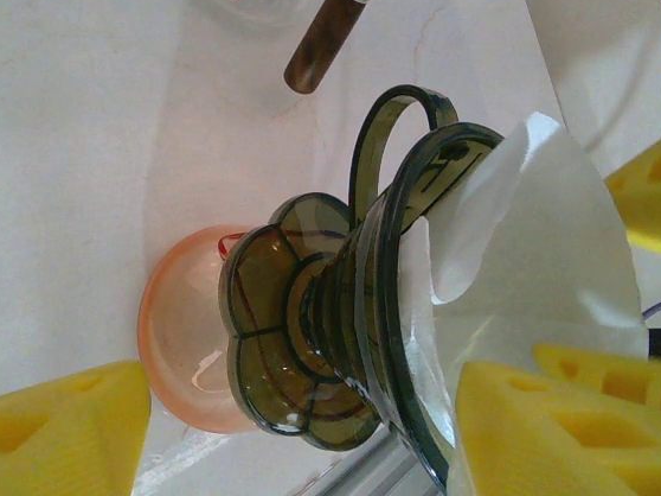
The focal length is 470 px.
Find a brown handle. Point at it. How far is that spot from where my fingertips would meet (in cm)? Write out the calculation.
Where the fingertips would meet: at (304, 384), depth ≈ 9.4 cm
Brown handle: at (339, 12), depth ≈ 24.6 cm
Ahead = object depth - fingertip depth = 24.6 - 9.4 = 15.2 cm
Right of the fingertips ≈ 2.1 cm
Down from the fingertips ≈ -14.0 cm
Straight-line distance = √(ahead² + right² + down²) = √(15.2² + 2.1² + (-14.0)²) = 20.8 cm
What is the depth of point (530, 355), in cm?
14.0
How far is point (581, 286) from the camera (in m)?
0.140
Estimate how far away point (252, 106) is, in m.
0.296
